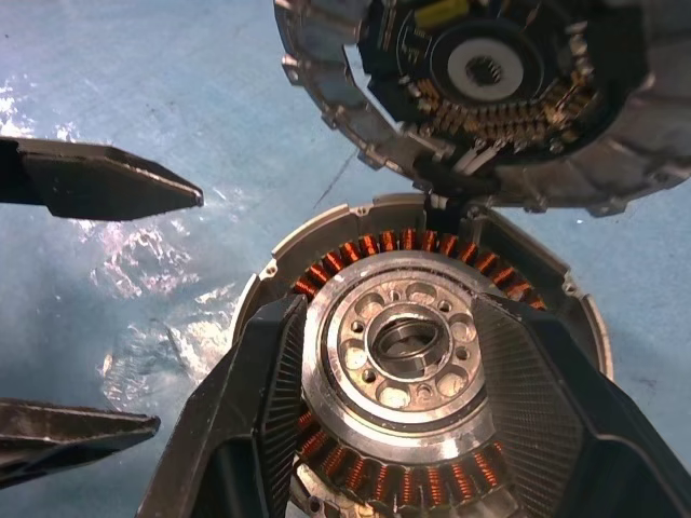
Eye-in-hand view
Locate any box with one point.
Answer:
Not found.
Does this frame include the housing?
Answer:
Yes.
